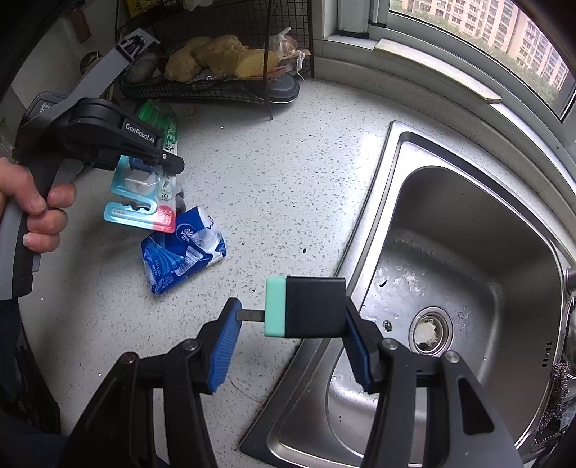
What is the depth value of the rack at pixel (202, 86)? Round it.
0.25m
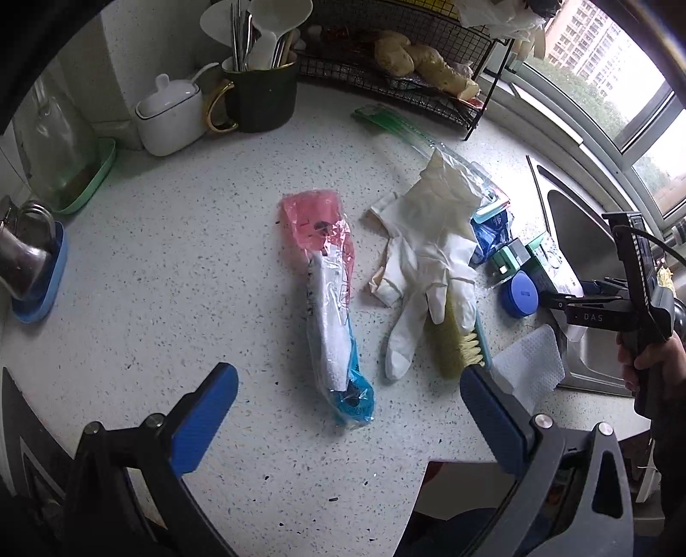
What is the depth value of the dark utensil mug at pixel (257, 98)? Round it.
0.22m
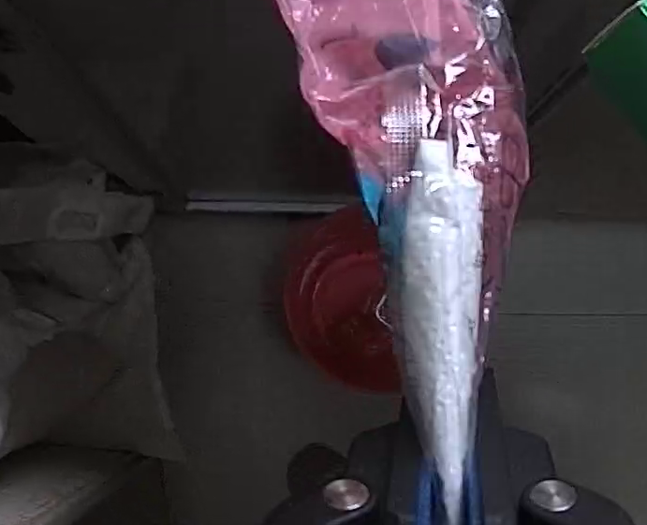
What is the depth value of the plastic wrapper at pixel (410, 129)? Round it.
0.10m
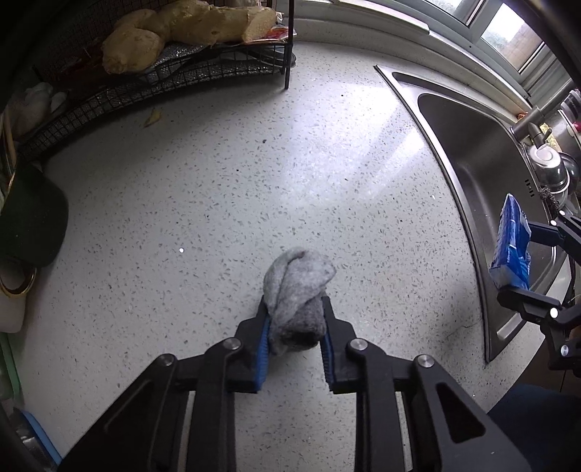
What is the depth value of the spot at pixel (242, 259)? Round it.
0.15m
